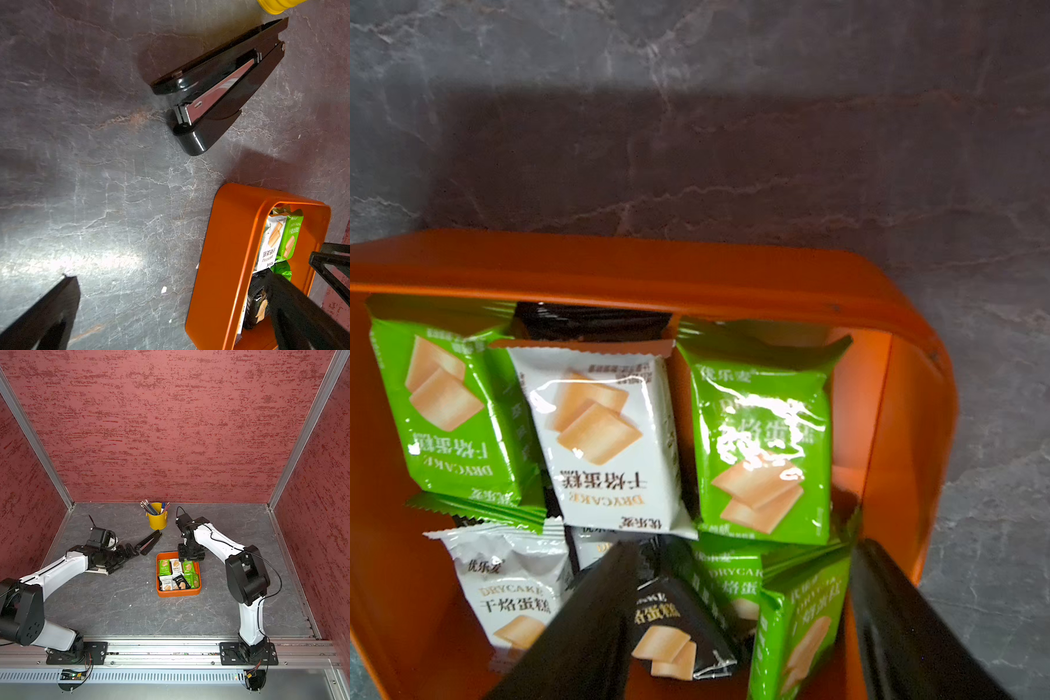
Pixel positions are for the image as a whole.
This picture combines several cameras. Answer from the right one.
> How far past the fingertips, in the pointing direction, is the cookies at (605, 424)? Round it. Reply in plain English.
The gripper's remaining advance to be level with the cookies at (605, 424) is 4 centimeters.
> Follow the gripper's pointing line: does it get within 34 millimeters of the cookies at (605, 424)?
No.
